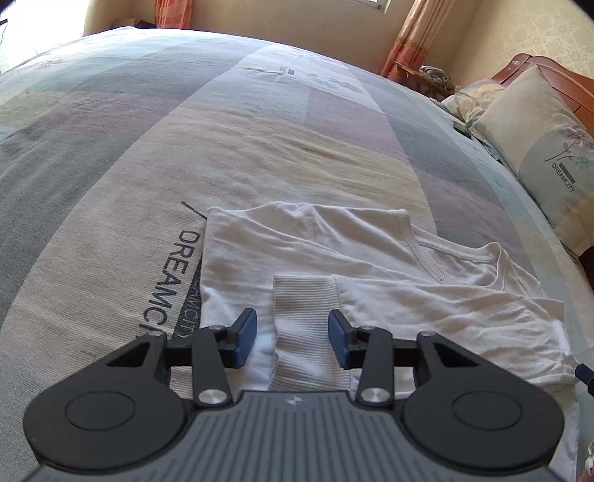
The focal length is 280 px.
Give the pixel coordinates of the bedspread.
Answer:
(167, 282)

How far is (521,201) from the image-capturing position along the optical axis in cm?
52.2

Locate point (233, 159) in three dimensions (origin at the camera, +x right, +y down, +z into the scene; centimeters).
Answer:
(-6.1, -9.1, 26.2)

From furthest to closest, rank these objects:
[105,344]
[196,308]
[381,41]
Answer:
1. [381,41]
2. [196,308]
3. [105,344]

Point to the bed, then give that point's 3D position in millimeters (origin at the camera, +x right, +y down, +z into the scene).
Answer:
(260,148), at (-37, -112, 288)

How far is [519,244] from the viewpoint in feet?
1.16

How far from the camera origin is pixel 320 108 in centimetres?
43.1

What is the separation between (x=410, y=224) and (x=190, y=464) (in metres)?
0.27

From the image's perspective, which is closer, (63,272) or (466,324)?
(63,272)

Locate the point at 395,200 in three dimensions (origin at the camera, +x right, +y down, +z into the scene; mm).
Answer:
(117, -58, 300)

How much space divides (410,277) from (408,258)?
0.079 ft

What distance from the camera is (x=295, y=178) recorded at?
0.891 feet

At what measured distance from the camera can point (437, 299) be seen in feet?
0.68

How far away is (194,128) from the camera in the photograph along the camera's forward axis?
0.922 feet

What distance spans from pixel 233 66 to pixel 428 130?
1.563ft

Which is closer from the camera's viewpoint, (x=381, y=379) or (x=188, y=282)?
(x=381, y=379)

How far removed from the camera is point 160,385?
0.192ft

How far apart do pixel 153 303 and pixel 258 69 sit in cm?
56.0

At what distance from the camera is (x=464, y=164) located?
0.49 m

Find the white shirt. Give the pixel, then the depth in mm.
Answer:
(371,282), 204 mm
